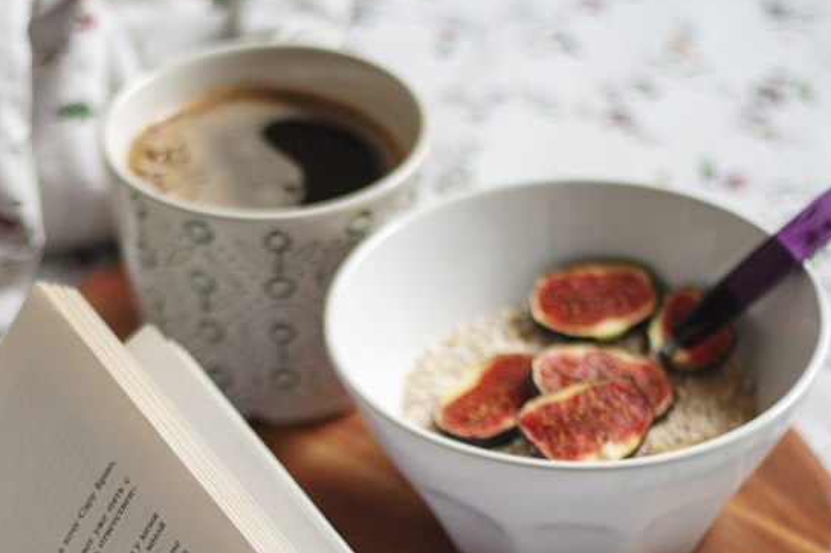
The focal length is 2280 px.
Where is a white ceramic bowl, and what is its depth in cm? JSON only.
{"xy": [500, 277], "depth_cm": 68.1}
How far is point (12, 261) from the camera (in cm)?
73.4
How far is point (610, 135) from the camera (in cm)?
81.2
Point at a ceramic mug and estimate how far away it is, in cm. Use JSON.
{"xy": [255, 248], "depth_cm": 65.5}
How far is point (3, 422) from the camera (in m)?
0.577
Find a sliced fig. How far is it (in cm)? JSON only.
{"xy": [602, 368], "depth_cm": 64.2}
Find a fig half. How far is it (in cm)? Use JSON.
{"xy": [587, 422], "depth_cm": 61.4}
